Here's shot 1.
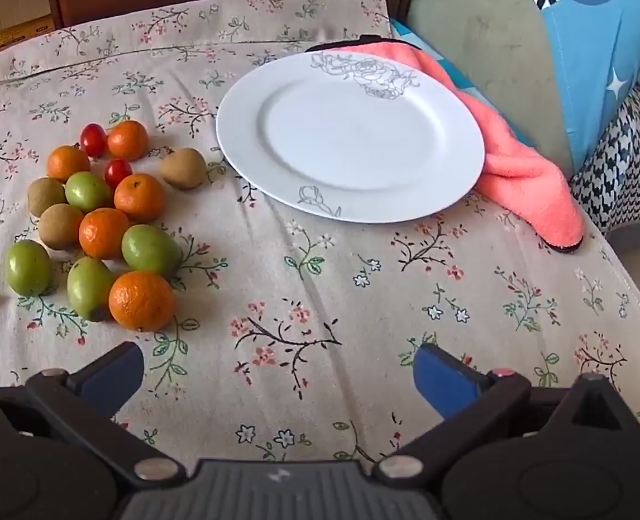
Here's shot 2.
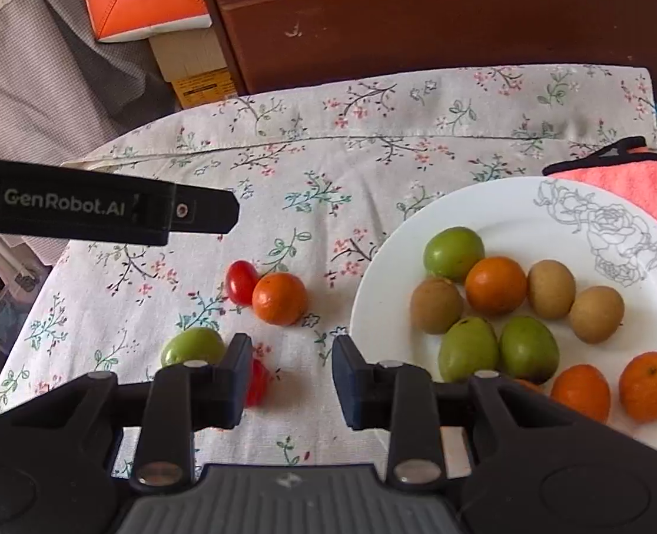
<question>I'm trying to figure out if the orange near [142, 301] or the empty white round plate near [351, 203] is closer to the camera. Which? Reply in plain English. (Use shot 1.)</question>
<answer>That would be the orange.</answer>
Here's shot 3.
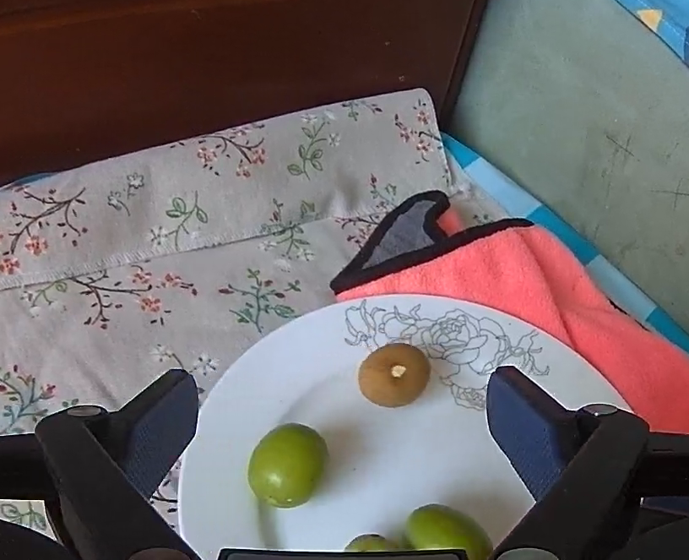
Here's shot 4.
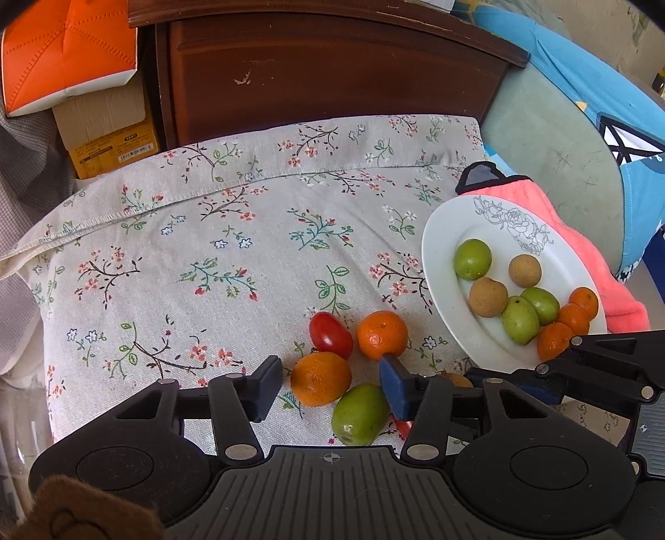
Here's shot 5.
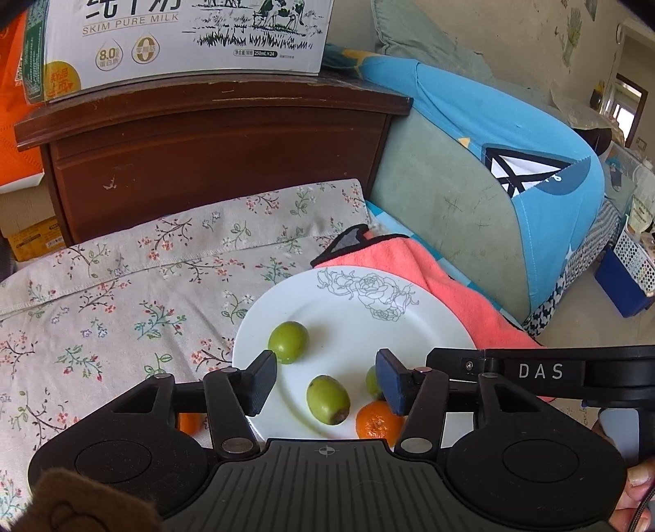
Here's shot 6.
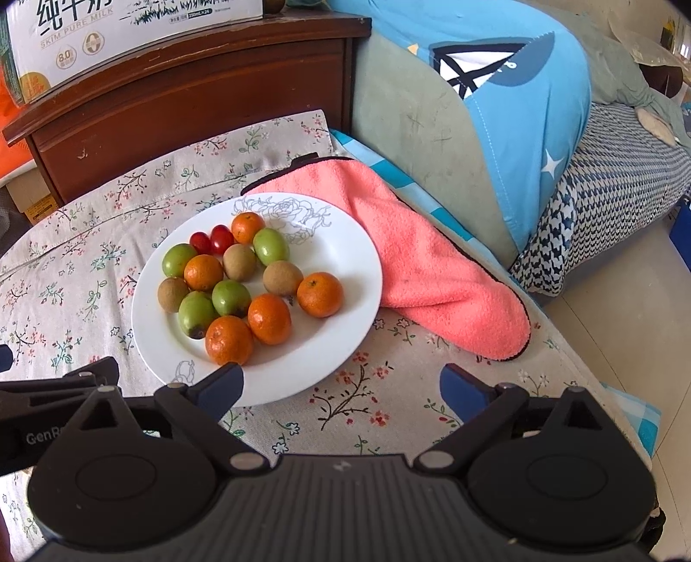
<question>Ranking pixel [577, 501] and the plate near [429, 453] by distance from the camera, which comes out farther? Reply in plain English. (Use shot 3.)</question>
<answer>The more distant is the plate near [429, 453].</answer>
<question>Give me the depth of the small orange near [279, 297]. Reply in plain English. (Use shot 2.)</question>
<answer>Roughly 0.229 meters.</answer>
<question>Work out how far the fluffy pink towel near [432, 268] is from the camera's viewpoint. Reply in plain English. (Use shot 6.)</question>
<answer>That's 0.244 meters.</answer>
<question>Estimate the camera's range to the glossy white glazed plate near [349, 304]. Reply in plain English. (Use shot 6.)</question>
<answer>Looks like 0.226 meters.</answer>
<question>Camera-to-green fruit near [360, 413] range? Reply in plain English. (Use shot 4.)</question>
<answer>Roughly 0.141 meters from the viewpoint.</answer>
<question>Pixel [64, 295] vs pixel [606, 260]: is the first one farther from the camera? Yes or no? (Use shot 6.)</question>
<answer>no</answer>
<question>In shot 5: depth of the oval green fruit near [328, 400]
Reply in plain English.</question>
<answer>0.187 meters, roughly.</answer>
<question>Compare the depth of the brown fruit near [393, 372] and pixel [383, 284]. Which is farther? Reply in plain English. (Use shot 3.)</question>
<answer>Looks like pixel [383, 284].</answer>
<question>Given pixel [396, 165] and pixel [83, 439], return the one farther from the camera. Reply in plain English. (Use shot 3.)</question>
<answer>Pixel [396, 165] is further away.</answer>
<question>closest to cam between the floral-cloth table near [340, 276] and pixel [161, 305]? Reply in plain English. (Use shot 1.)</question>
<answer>Pixel [161, 305].</answer>
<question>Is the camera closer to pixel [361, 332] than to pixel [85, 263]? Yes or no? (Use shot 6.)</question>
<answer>yes</answer>
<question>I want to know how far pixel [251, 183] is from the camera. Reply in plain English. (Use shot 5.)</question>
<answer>Roughly 0.349 meters from the viewpoint.</answer>
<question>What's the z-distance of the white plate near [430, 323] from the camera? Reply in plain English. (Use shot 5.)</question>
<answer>The white plate near [430, 323] sits about 0.269 meters away.</answer>
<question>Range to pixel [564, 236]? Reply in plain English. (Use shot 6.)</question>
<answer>0.304 meters.</answer>
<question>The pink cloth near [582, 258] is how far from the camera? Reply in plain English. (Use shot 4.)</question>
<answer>The depth is 0.251 meters.</answer>
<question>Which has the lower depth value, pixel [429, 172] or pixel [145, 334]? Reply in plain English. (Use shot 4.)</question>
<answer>Pixel [145, 334], by the look of it.</answer>
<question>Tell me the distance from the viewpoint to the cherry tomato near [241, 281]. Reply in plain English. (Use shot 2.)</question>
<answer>0.248 meters, roughly.</answer>
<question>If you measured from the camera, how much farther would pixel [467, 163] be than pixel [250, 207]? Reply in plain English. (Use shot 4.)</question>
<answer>Close to 0.127 meters.</answer>
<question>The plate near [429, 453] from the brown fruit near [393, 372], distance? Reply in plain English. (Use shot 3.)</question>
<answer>Estimated: 0.039 meters.</answer>
